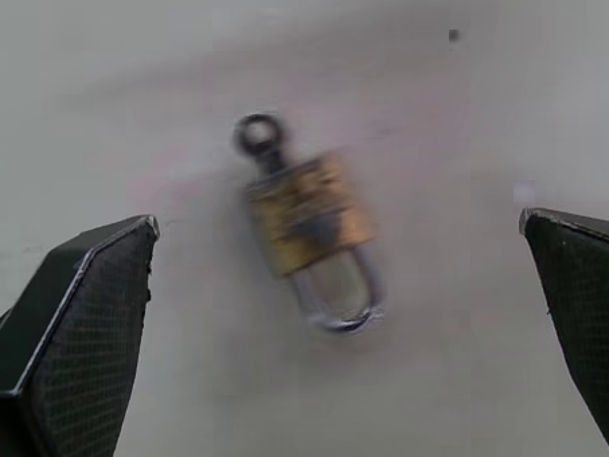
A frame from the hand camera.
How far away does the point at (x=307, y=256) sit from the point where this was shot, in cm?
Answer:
roughly 11.6 centimeters
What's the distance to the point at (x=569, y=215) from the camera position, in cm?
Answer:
roughly 9.3 centimeters
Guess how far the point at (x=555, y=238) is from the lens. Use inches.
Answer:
roughly 3.6 inches
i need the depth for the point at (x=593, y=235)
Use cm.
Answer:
roughly 8.1 centimeters
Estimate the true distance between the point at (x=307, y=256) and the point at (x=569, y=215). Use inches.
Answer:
roughly 2.0 inches
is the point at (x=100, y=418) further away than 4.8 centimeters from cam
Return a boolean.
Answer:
true
